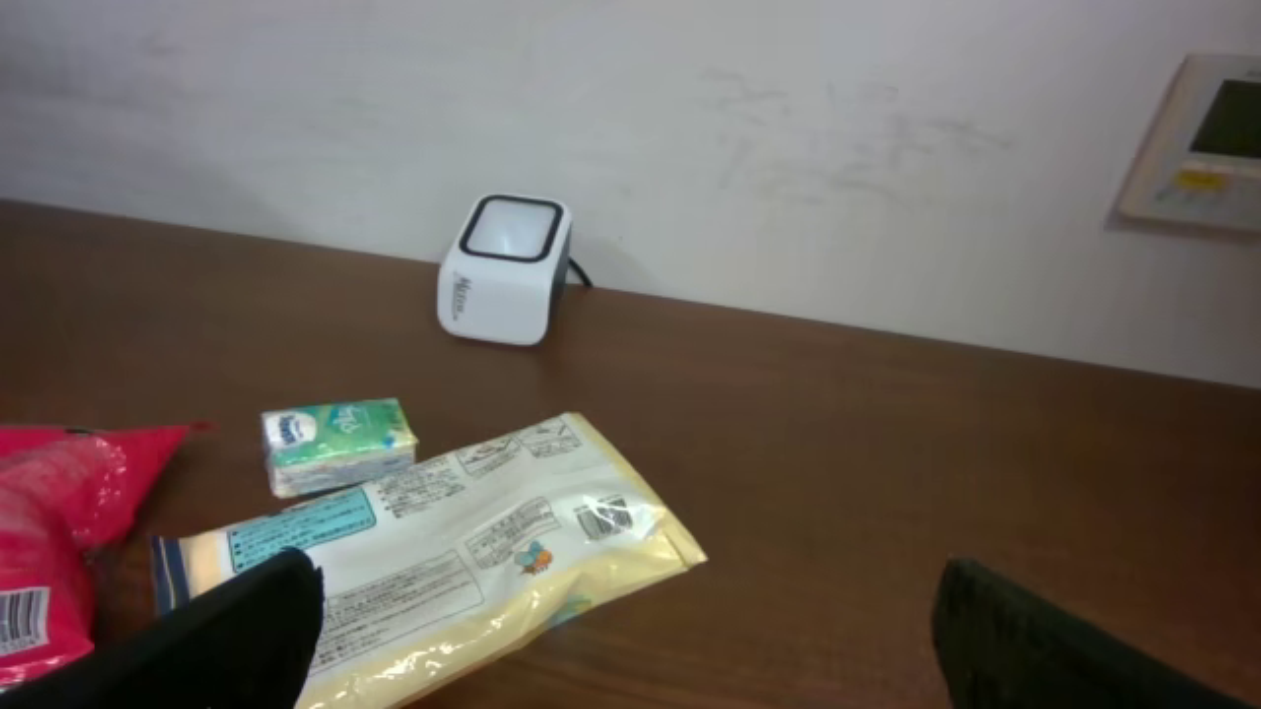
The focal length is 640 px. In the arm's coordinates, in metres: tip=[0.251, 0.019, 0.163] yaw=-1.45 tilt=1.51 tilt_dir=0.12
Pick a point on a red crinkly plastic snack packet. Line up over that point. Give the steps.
Red crinkly plastic snack packet: pixel (75, 479)
Going straight down, the gripper lands: below the image
Gap right in the image ≈ -0.228 m
Gap up in the image ≈ 0.147 m
Image right, in the arm's axes = (cos(yaw), sin(yaw)) = (cos(-1.45), sin(-1.45)) = (0.121, -0.993)
Image up, in the arm's axes = (-sin(yaw), cos(yaw)) = (0.993, 0.121)
Move = gap right × image right + gap up × image up = -0.228 × (0.121, -0.993) + 0.147 × (0.993, 0.121) = (0.118, 0.244) m
Goal = tip + move = (0.251, 0.019) + (0.118, 0.244) = (0.369, 0.263) m
Length of the move = √(0.118² + 0.244²) = 0.271 m
Already lined up (within 0.02 m)? 0.271 ≥ 0.02, so no
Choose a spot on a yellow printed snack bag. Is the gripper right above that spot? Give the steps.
Yellow printed snack bag: pixel (487, 542)
Going straight down, the gripper lands: below the image
Gap right in the image ≈ -0.050 m
Gap up in the image ≈ 0.147 m
Image right, in the arm's axes = (cos(yaw), sin(yaw)) = (cos(-1.45), sin(-1.45)) = (0.121, -0.993)
Image up, in the arm's axes = (-sin(yaw), cos(yaw)) = (0.993, 0.121)
Move = gap right × image right + gap up × image up = -0.050 × (0.121, -0.993) + 0.147 × (0.993, 0.121) = (0.140, 0.067) m
Goal = tip + move = (0.251, 0.019) + (0.140, 0.067) = (0.391, 0.086) m
Length of the move = √(0.140² + 0.067²) = 0.155 m
Lined up (within 0.02 m)? 0.155 ≥ 0.02, so no
